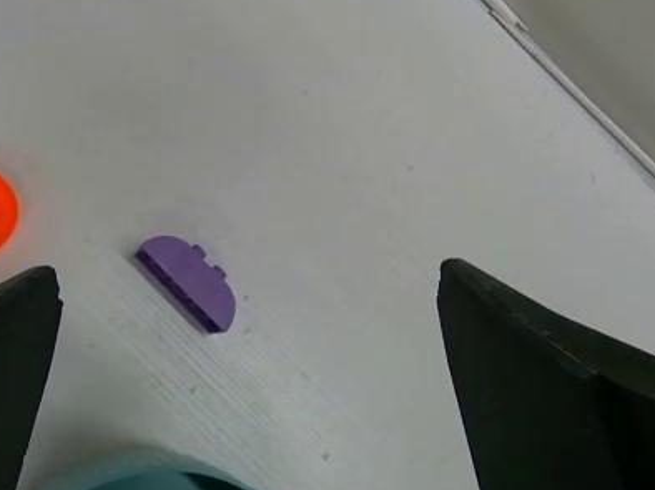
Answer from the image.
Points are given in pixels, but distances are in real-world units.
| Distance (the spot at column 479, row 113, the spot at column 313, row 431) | 24.8 centimetres. |
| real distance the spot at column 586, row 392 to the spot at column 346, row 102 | 36.5 centimetres. |
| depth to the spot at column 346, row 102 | 43.1 centimetres. |
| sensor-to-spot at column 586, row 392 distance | 8.5 centimetres. |
